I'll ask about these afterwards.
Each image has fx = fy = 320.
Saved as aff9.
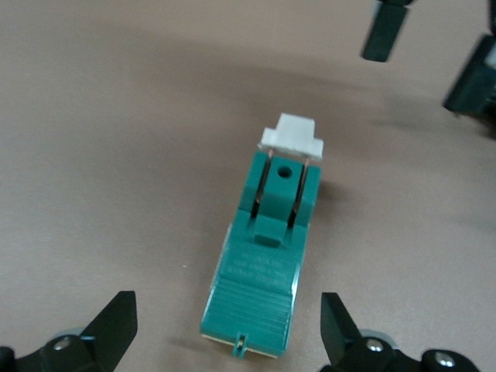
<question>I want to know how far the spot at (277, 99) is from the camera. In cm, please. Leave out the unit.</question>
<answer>29.2</answer>
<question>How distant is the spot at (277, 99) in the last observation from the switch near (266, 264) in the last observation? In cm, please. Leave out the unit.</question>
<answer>17.3</answer>
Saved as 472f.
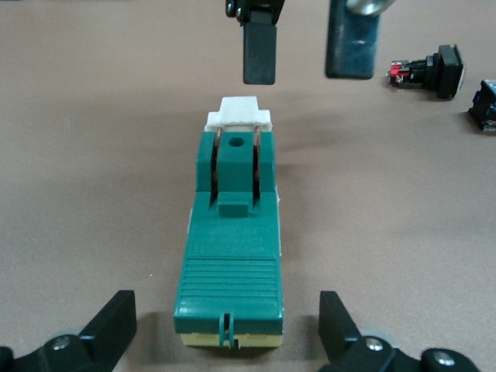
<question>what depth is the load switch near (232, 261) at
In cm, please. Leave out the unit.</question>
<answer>13.9</answer>
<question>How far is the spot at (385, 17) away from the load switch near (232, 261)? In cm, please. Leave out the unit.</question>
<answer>50.7</answer>
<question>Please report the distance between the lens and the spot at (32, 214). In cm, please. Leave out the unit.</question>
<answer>20.2</answer>
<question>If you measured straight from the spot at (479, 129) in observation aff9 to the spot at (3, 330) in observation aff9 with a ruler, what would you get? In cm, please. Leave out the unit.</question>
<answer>39.1</answer>
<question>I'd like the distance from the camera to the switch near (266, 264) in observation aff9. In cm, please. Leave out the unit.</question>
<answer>17.1</answer>
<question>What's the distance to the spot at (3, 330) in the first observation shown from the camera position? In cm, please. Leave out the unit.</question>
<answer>17.0</answer>
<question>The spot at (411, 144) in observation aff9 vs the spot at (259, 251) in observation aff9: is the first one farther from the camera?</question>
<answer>Yes</answer>
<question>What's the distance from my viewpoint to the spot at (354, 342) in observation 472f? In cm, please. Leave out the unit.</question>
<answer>11.2</answer>
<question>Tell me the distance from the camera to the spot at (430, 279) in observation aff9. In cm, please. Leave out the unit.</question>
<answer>20.6</answer>
